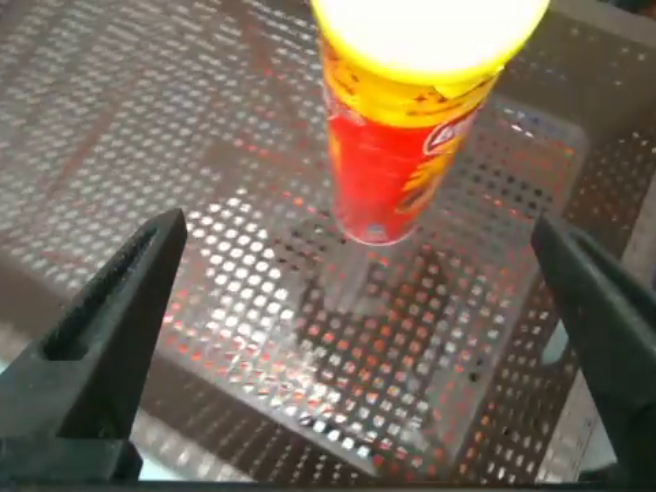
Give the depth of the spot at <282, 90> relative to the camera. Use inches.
~14.9 inches
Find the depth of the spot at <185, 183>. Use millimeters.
~365 millimeters
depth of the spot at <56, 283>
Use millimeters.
~342 millimeters
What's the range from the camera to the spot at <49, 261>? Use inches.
~13.9 inches
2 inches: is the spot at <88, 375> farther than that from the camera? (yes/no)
Yes
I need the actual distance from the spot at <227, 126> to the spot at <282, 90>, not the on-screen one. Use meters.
~0.054 meters
